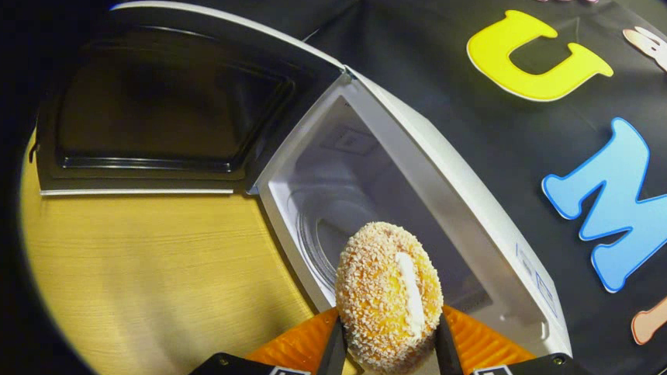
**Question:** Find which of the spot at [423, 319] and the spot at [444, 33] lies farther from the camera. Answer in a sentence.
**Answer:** I'd go with the spot at [444, 33].

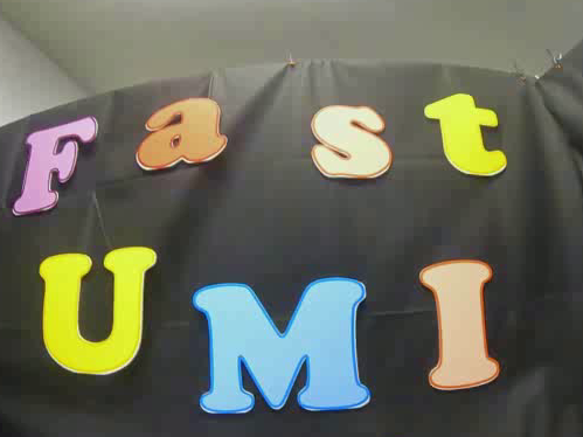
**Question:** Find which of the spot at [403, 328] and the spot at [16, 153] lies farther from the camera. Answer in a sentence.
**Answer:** I'd go with the spot at [16, 153].

